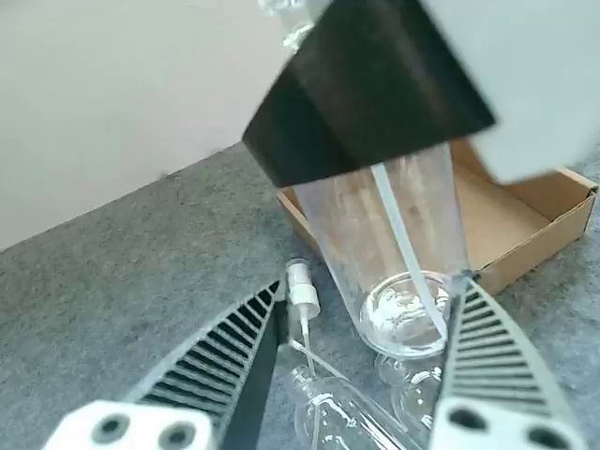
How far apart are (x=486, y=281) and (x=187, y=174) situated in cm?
33.7

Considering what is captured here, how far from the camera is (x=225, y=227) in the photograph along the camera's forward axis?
389 millimetres

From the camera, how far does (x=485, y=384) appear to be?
8.2 cm

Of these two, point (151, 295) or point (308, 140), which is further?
point (151, 295)

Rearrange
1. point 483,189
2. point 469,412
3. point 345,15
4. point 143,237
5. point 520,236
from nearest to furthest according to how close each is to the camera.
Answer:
point 345,15 < point 469,412 < point 520,236 < point 483,189 < point 143,237

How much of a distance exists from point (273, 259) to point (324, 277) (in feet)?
0.168

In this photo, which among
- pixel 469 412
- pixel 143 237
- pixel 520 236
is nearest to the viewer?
pixel 469 412

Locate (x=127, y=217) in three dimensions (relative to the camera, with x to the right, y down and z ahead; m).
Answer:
(-0.181, -0.007, 0.447)

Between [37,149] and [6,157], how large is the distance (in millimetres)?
31

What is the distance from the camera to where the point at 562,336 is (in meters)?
0.238

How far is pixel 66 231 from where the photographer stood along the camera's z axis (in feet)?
1.517

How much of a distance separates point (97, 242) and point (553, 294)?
399 mm

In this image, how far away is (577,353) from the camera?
229mm

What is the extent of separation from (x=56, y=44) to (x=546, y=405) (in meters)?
0.448

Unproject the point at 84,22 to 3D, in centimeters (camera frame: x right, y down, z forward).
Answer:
(-19.2, -18.1, 37.9)

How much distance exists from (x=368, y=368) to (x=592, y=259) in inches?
6.14

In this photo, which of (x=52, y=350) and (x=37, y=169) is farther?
(x=37, y=169)

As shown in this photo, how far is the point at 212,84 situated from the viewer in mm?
445

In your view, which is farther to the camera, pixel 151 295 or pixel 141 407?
pixel 151 295

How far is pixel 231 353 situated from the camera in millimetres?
100

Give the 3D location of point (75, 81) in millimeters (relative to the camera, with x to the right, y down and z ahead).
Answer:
(-213, -136, 403)

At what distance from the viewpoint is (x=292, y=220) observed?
339mm

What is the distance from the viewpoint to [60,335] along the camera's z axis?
0.353 metres
